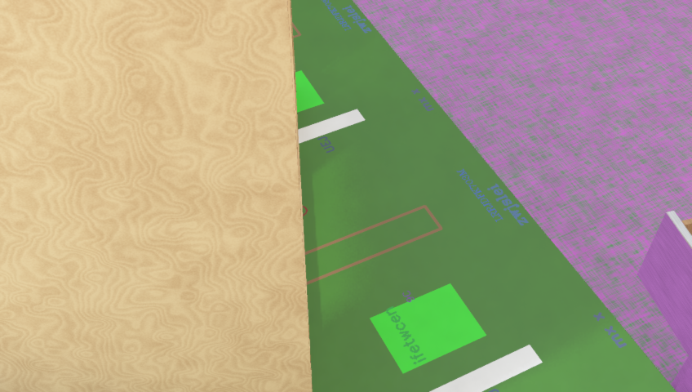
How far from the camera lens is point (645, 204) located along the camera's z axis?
197.3 centimetres

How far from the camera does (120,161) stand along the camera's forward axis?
39.1cm

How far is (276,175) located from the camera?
1.335 feet

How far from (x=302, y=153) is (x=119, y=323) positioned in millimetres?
481

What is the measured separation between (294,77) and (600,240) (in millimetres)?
1134

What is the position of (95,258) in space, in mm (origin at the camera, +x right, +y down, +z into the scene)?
(-134, 34, 446)

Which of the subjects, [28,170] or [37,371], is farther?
[37,371]

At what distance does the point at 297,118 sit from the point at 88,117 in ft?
2.00

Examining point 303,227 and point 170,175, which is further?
point 303,227

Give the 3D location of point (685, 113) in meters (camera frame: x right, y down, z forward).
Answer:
(0.888, -0.214, 2.173)

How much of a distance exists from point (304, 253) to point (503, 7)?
1.81 m

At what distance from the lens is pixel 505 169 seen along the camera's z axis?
204.5 centimetres

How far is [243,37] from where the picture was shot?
34.2cm

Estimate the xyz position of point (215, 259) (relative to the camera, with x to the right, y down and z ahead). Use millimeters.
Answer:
(-71, 35, 455)

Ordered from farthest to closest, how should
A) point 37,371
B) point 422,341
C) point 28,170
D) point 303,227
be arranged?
point 303,227, point 422,341, point 37,371, point 28,170

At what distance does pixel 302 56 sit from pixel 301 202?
0.834 ft

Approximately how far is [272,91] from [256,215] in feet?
0.28

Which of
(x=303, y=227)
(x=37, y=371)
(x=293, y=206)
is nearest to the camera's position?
(x=293, y=206)

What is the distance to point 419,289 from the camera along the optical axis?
832 millimetres

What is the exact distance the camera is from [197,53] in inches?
13.63

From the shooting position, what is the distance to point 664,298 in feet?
3.83

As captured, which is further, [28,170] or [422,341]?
[422,341]

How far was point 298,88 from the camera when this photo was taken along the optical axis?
1.02 metres
